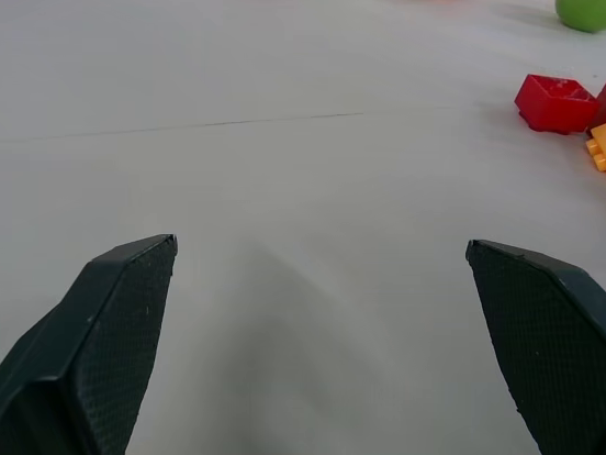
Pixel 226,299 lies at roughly 13.7 cm from the camera.
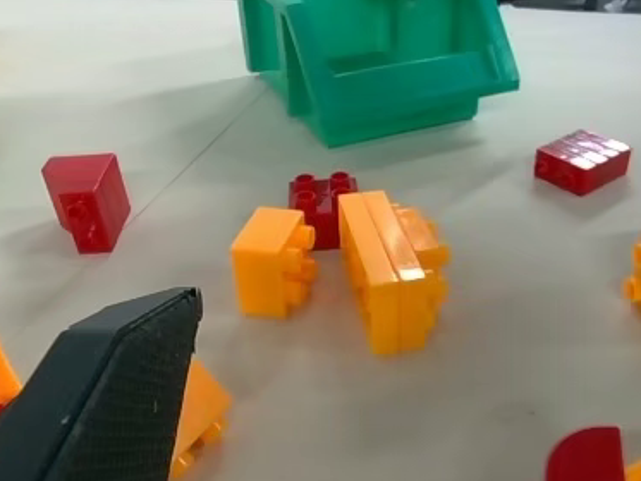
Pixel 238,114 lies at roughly 47.3 cm from the camera.
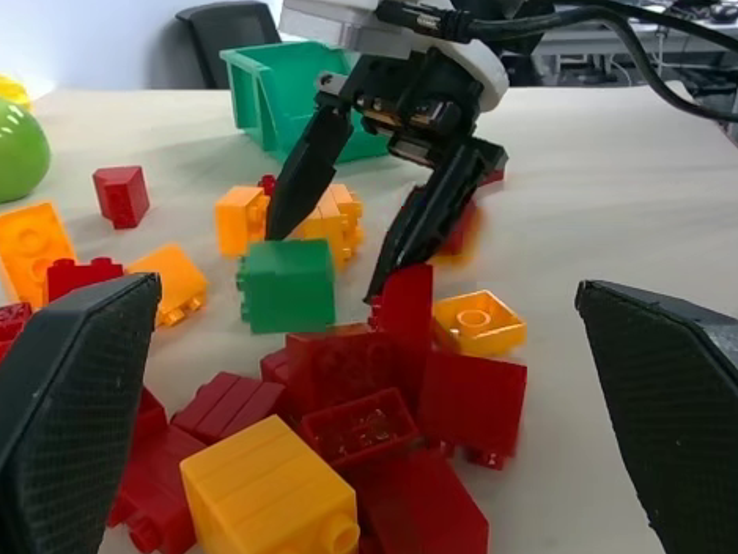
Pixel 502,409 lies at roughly 21.4 cm from the camera.
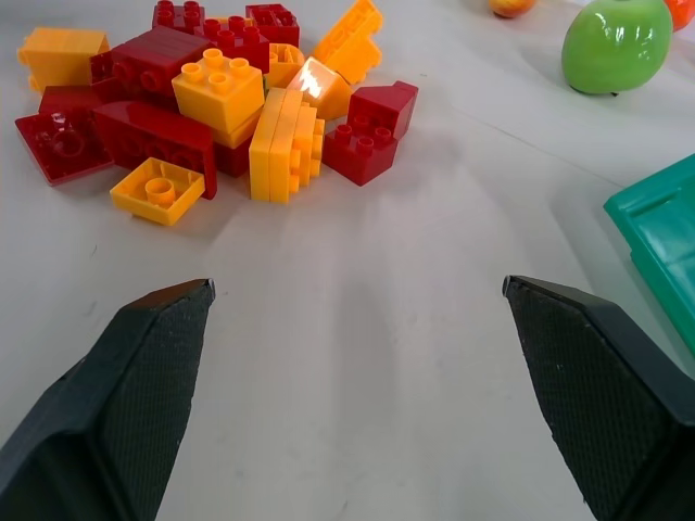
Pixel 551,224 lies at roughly 23.0 cm from the camera.
